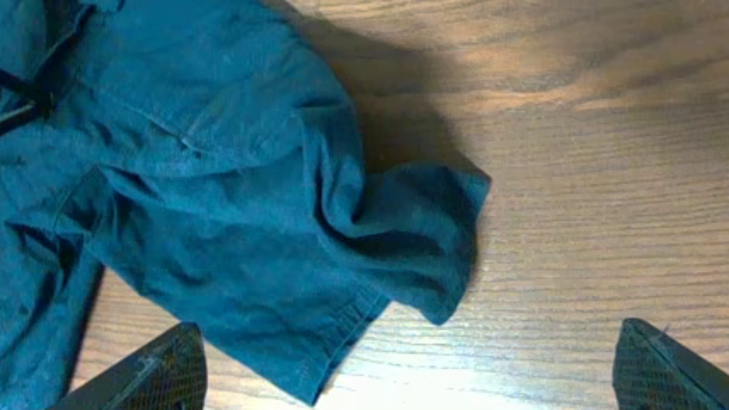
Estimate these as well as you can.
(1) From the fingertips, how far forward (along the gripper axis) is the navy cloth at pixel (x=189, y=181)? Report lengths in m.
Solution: 0.234 m.
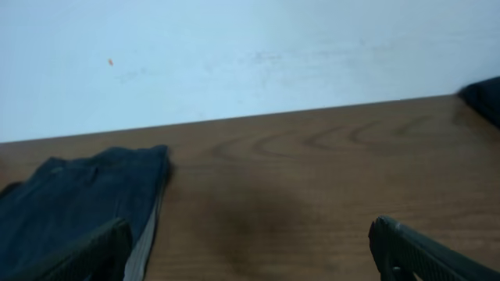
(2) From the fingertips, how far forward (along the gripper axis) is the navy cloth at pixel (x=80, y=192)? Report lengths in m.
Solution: 0.254 m.
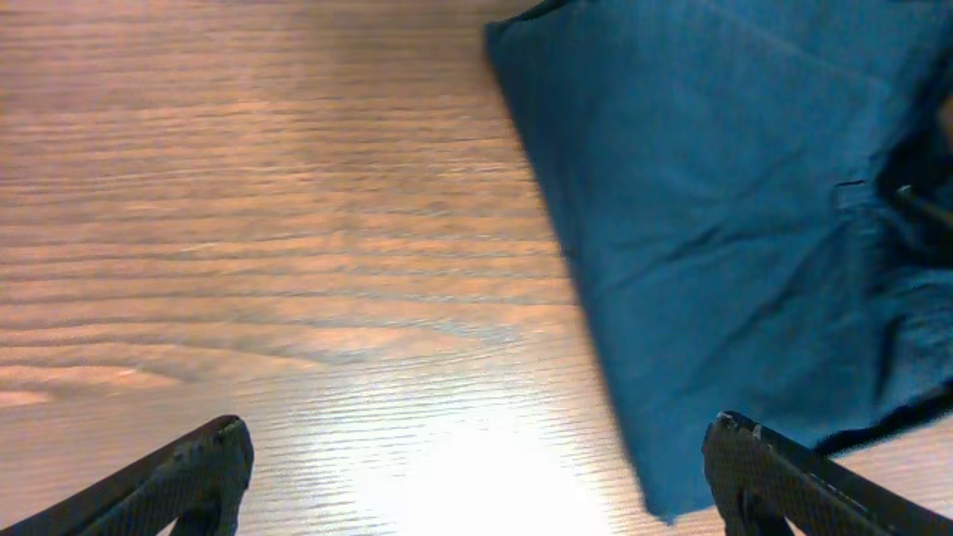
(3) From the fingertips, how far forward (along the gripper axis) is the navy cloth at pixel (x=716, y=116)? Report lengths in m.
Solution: 0.217 m.
